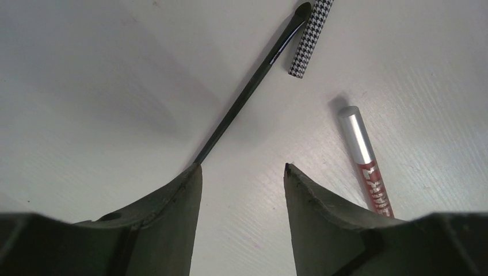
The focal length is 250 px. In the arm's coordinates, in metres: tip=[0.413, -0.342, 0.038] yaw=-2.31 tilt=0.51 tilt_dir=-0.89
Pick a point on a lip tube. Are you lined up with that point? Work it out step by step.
Lip tube: pixel (351, 122)
Going straight down, the gripper lands at: (240, 153)
Offset right in the image ≈ 0.069 m
Offset up in the image ≈ 0.024 m
Image right, in the arm's axes = (cos(yaw), sin(yaw)) = (cos(-2.31), sin(-2.31)) = (-0.674, -0.739)
Image up, in the arm's axes = (-sin(yaw), cos(yaw)) = (0.739, -0.674)
Move = offset right × image right + offset up × image up = 0.069 × (-0.674, -0.739) + 0.024 × (0.739, -0.674) = (-0.029, -0.067) m
Target = tip + move = (0.413, -0.342) + (-0.029, -0.067) = (0.384, -0.409) m
Length of the move = √((-0.029)² + (-0.067)²) = 0.073 m
Lined up (within 0.02 m)? 0.073 ≥ 0.02, so no
